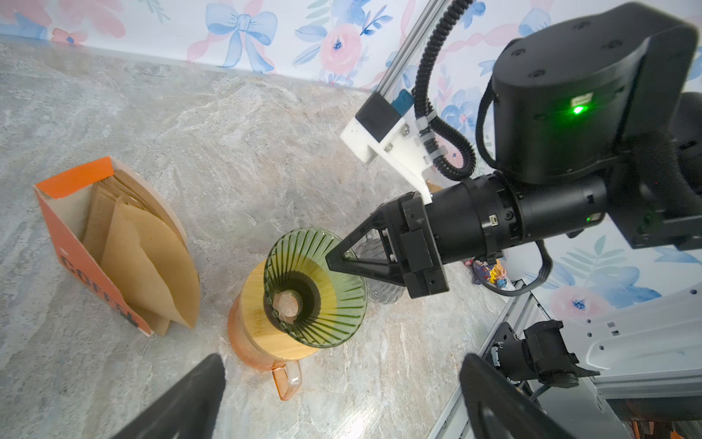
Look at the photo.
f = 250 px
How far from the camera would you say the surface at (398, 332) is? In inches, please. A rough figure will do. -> 16 in
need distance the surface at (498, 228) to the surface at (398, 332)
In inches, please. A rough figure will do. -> 12 in
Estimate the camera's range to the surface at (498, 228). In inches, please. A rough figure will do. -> 7 in
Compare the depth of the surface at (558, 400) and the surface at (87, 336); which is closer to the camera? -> the surface at (87, 336)
